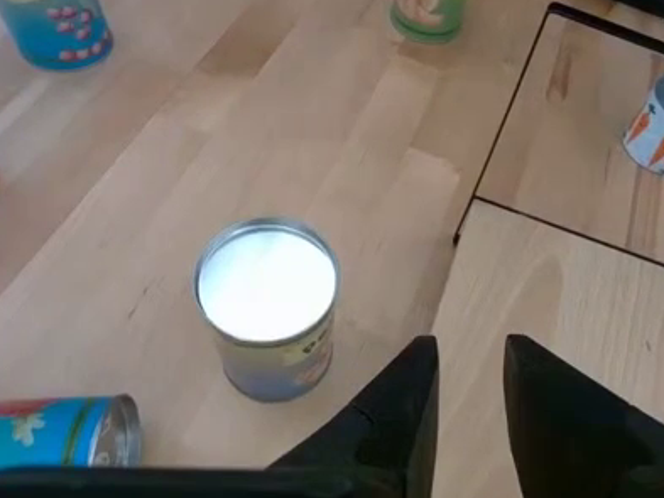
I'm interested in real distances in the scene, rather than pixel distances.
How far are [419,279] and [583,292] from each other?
11.1cm

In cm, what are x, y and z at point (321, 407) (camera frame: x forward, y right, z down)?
(33.2, -0.5, 9.6)

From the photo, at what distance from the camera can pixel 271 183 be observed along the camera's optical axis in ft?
1.37

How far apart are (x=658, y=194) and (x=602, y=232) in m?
0.07

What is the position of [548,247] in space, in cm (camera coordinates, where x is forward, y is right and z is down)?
(34.4, 14.3, -0.1)

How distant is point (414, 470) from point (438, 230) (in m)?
0.35

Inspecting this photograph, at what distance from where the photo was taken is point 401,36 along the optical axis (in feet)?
1.68

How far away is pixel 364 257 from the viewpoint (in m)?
0.39

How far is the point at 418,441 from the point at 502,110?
0.45m

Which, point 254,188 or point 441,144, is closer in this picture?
point 254,188

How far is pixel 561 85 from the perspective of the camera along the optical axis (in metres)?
0.49

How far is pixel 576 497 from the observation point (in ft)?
0.21

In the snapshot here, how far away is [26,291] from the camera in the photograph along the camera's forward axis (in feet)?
1.20

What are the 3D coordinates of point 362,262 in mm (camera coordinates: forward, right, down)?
(385, 23, 10)

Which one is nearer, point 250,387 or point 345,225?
point 250,387

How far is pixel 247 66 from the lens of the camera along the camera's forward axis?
0.48m

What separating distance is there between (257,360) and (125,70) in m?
0.31

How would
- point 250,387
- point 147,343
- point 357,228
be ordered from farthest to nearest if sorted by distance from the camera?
point 357,228 > point 147,343 > point 250,387

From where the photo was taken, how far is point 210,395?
1.099 ft

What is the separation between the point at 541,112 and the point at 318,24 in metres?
0.22

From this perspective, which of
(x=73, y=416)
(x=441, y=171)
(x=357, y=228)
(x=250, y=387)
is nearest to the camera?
(x=73, y=416)

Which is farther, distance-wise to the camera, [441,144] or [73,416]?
[441,144]

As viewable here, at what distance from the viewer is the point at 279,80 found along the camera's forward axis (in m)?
0.47
